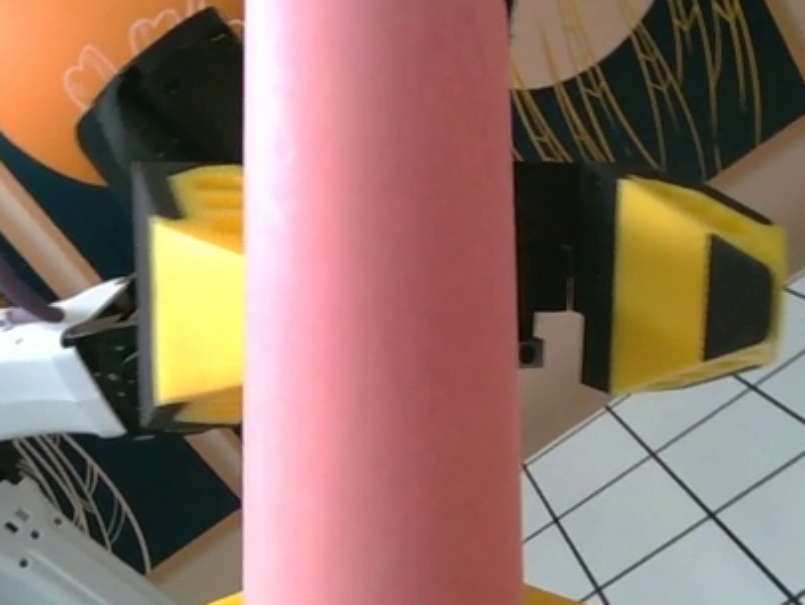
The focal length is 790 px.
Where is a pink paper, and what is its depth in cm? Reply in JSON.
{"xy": [382, 554], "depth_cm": 4.9}
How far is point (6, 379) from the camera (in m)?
0.357
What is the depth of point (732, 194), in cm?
77.4
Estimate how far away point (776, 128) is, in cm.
75.9
